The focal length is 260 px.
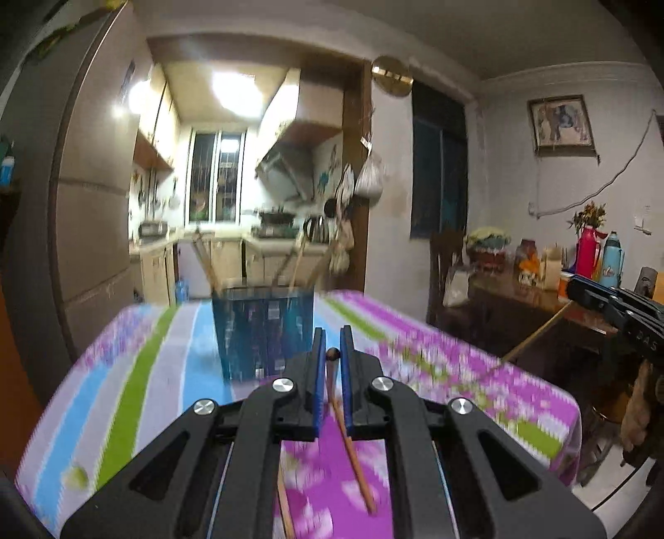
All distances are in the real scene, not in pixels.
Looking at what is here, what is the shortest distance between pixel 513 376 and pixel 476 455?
0.42 metres

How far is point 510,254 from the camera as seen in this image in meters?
1.73

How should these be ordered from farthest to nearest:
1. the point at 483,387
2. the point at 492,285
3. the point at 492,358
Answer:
1. the point at 492,285
2. the point at 492,358
3. the point at 483,387

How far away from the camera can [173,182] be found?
266.8 cm

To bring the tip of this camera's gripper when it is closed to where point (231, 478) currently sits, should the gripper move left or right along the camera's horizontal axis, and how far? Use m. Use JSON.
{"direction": "left", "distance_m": 0.023}

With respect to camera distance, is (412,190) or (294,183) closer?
(412,190)

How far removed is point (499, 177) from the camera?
72.77 inches

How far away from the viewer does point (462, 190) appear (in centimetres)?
201.1

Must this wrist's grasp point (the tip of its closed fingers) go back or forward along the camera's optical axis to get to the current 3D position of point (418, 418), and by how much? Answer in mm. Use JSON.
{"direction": "back", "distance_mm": 69}

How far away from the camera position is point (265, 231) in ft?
6.89

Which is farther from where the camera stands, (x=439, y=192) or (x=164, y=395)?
(x=439, y=192)

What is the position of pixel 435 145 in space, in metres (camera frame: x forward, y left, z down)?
(1.751, -0.824, -1.044)

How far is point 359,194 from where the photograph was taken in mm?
1429

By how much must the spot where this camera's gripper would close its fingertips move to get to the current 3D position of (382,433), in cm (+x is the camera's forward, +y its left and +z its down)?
(-6.4, -1.5, 1.4)

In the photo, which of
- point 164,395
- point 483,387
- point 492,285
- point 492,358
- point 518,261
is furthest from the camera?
point 518,261

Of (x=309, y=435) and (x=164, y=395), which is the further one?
(x=164, y=395)

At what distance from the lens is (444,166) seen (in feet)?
6.06

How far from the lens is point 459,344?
0.47m

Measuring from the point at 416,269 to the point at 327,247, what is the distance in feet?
2.17

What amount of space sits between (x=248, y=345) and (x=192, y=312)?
14.50 inches

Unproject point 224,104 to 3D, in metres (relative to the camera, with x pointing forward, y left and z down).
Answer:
(2.243, 1.238, -1.944)

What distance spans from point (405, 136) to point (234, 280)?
234.0 cm

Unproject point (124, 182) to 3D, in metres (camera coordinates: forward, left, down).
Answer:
(0.761, 0.893, -0.394)

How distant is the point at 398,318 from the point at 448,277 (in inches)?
53.05

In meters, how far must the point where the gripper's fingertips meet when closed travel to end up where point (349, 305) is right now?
0.60

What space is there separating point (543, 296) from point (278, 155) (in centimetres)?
221.2

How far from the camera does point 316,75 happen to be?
141.8 cm
